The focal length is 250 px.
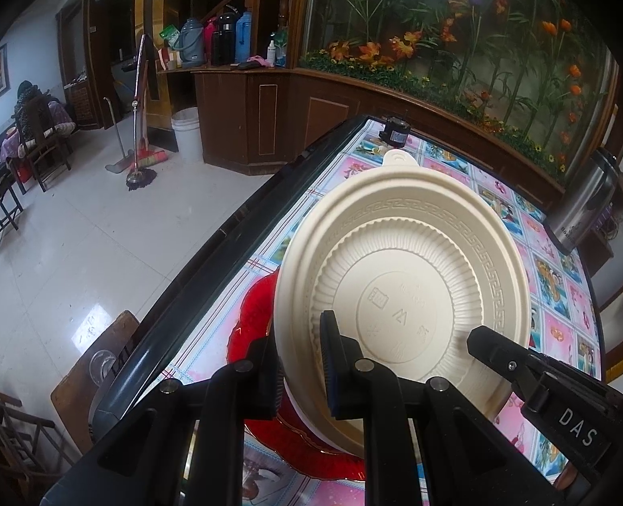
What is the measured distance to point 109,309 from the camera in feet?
2.942

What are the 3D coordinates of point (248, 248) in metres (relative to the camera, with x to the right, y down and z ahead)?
(-0.072, -0.005, 0.278)

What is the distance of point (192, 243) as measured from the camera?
1212mm

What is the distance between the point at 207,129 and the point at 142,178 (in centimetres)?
61.8

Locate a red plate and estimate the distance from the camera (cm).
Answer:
(251, 312), 18.4 cm

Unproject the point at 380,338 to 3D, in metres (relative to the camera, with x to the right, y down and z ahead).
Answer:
(0.040, 0.049, 0.133)

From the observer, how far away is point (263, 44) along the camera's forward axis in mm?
1029

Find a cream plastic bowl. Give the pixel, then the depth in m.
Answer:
(403, 272), 0.146 m

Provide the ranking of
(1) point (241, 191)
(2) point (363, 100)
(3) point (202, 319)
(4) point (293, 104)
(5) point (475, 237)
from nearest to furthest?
(5) point (475, 237) < (3) point (202, 319) < (2) point (363, 100) < (4) point (293, 104) < (1) point (241, 191)

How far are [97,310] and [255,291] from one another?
4.149 feet

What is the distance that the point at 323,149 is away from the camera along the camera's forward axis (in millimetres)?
446

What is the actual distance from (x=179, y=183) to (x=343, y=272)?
5.660 ft

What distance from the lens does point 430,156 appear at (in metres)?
0.516

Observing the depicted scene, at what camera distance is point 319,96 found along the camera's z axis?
117.6 centimetres

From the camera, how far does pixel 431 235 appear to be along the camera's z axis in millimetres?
144

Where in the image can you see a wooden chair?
[76,394]

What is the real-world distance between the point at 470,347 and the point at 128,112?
4.173 metres

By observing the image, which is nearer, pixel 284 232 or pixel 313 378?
pixel 313 378

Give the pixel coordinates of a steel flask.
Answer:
(583, 200)

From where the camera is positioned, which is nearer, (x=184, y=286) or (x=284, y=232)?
(x=184, y=286)

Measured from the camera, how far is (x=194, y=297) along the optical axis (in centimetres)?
23.0
